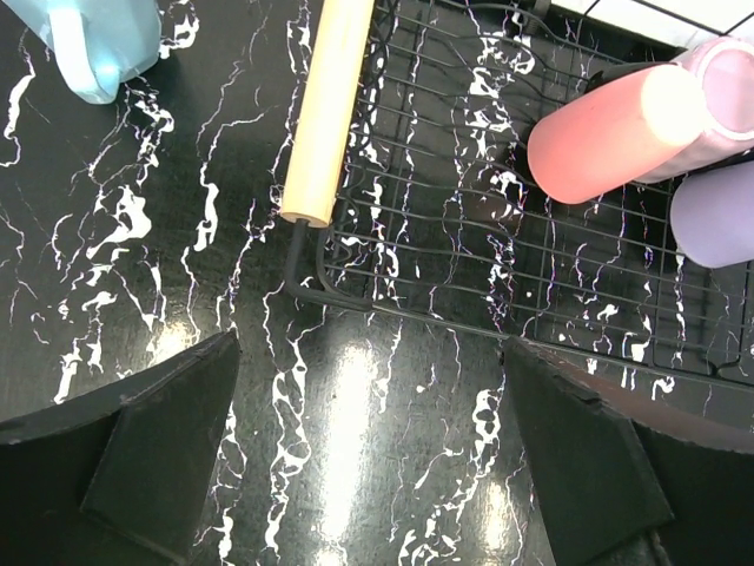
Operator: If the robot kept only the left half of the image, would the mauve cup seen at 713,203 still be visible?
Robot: no
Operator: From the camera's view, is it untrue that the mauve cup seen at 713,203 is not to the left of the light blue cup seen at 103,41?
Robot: no
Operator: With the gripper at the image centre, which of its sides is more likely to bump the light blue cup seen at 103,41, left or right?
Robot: left
